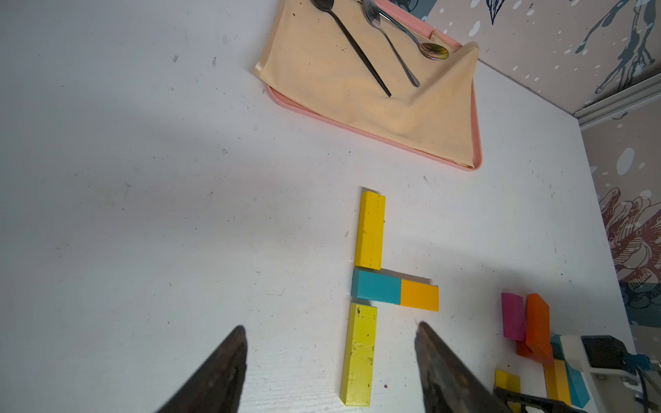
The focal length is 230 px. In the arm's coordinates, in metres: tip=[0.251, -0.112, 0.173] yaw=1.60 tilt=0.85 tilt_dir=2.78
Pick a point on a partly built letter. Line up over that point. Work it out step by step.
Partly built letter: at (376, 290)
Going straight down, the gripper lands at: (266, 300)
Offset right in the picture ≈ 0.122 m
Offset up in the picture ≈ 0.006 m
Picture right, in the arm's axes = (cos(yaw), sin(yaw)) = (cos(1.60), sin(1.60)) = (-0.029, 1.000)
Picture up, in the arm's axes = (-sin(yaw), cos(yaw)) = (-1.000, -0.029)
Move = offset right · picture right + offset up · picture up = 0.122 · (-0.029, 1.000) + 0.006 · (-1.000, -0.029) = (-0.010, 0.122) m
Goal = tip + move = (0.251, -0.112) + (-0.010, 0.122) = (0.241, 0.010) m
Length of the move = √((-0.010)² + 0.122²) = 0.122 m
Lined up to begin with (within 0.02 m)? 0.122 ≥ 0.02, so no
